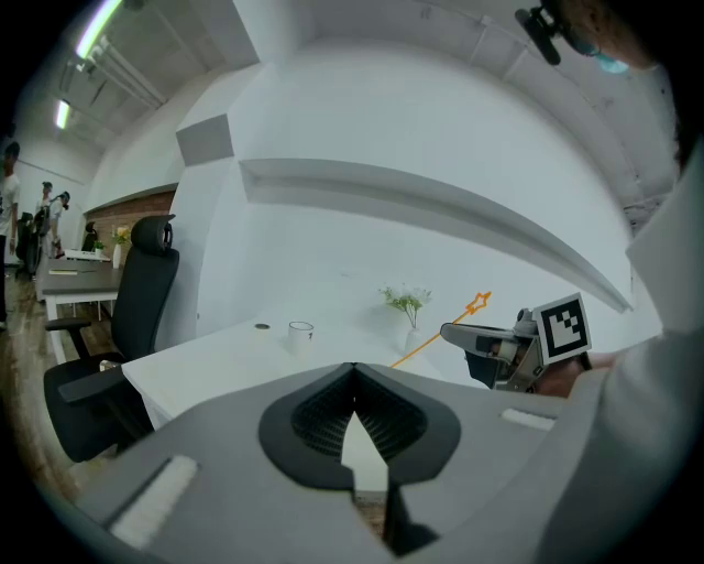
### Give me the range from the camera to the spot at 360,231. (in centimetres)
73.1cm

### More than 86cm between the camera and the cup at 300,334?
no

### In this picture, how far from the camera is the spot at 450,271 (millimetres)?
717mm

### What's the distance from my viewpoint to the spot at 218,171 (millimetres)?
562mm

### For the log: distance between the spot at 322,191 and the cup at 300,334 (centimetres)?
64.9cm

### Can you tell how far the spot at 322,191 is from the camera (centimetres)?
73.7cm

